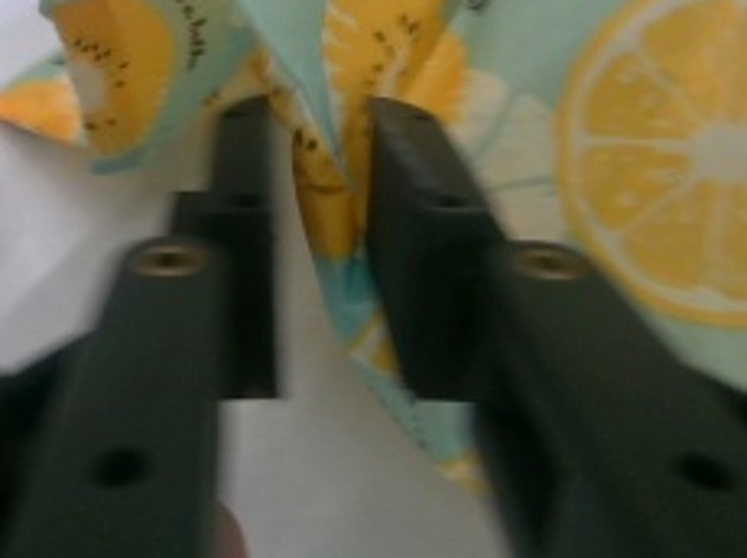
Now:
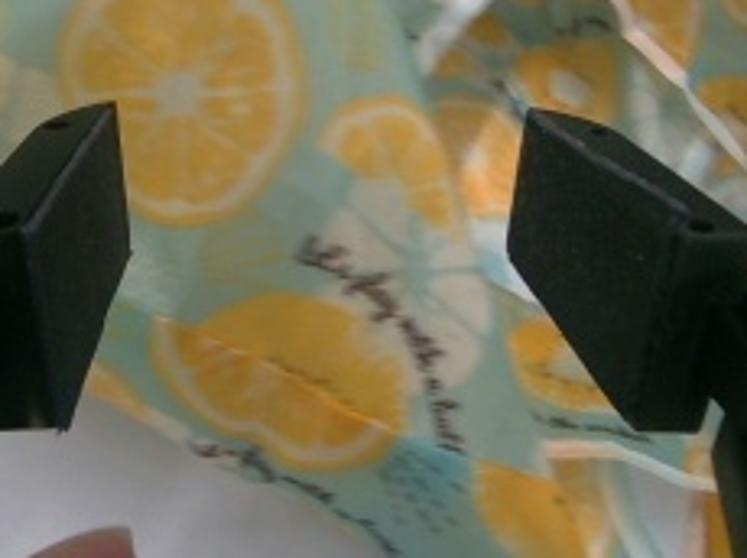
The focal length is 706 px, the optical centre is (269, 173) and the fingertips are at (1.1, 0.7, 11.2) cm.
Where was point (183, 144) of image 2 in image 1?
[723, 219]
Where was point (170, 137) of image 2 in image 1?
[702, 208]
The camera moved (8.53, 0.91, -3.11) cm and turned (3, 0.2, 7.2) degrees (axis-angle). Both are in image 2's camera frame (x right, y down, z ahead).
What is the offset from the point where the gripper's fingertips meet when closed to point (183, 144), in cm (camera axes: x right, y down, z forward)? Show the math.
Same point in image 1: (723, 219)
Lens distortion: small
Without the rotation = (723, 219) rotated by (-3, -0.2, -7.2) degrees = (725, 199)
Shift in x = 725 - 183 = 542 px
Pixels from centre = 725 - 269 = 456 px
Depth = (focal length × move right - pixels from centre × move ahead) / shift = (706 × 8.53 - 456 × (-3.11)) / 542 = (6022.18 - (-1418.16)) / 542 = 7440.34 / 542 = 13.7 cm
Right of the camera = (x - centre x) × depth / focal length = (183 - 269) × 13.7 / 706 = -1.7 cm
Down from the camera = (y - centre y) × depth / focal length = (144 - 173) × 13.7 / 706 = -0.6 cm
From the fingertips = (right, down, depth) - fingertips = (-1.7, -0.6, 13.7) - (1.1, 0.7, 11.2) = (-2.8, -1.3, 2.5) cm
Between the fingers? no
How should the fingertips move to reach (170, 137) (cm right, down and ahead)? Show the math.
Same point in image 1: (702, 208)
Lens distortion: small
Without the rotation = (702, 208) rotated by (-3, -0.2, -7.2) degrees = (703, 190)
Shift in x = 703 - 170 = 533 px
Pixels from centre = 703 - 269 = 434 px
Depth = (focal length × move right - pixels from centre × move ahead) / shift = (706 × 8.53 - 434 × (-3.11)) / 533 = (6022.18 - (-1349.74)) / 533 = 7371.92 / 533 = 13.8 cm
Right of the camera = (x - centre x) × depth / focal length = (170 - 269) × 13.8 / 706 = -1.9 cm
Down from the camera = (y - centre y) × depth / focal length = (137 - 173) × 13.8 / 706 = -0.7 cm
From the fingertips = (right, down, depth) - fingertips = (-1.9, -0.7, 13.8) - (1.1, 0.7, 11.2) = (-3.0, -1.4, 2.6) cm
Between the fingers? no
